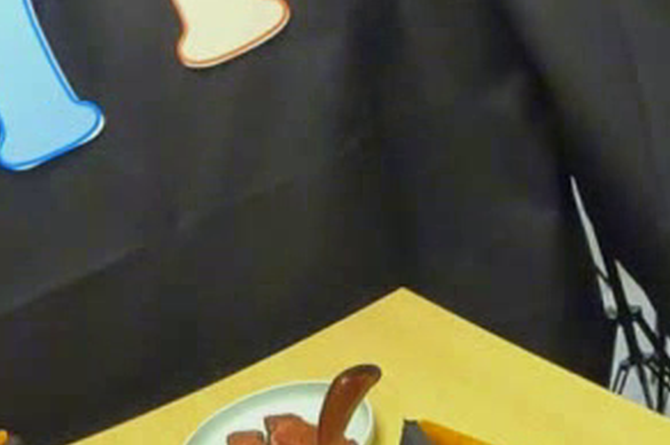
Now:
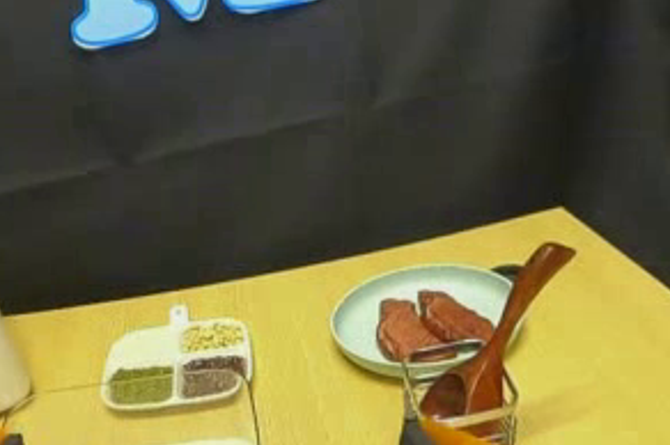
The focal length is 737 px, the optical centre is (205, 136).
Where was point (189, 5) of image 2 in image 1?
out of view
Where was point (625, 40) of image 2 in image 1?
[430, 100]
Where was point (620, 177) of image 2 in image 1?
[461, 240]
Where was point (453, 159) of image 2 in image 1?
[280, 266]
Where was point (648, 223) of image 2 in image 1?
[507, 276]
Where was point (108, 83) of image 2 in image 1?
out of view
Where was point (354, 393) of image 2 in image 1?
out of view
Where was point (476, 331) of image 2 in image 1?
out of view
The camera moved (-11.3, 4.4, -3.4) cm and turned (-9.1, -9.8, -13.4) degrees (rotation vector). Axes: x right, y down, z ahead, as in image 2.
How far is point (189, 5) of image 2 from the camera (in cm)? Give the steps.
Match in image 1: out of view, so can't triangulate
Depth by eye ≈ 90.4 cm
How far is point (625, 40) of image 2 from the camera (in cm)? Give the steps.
Match in image 1: (430, 100)
Lens distortion: too large to triangulate
Depth by eye ≈ 91.0 cm
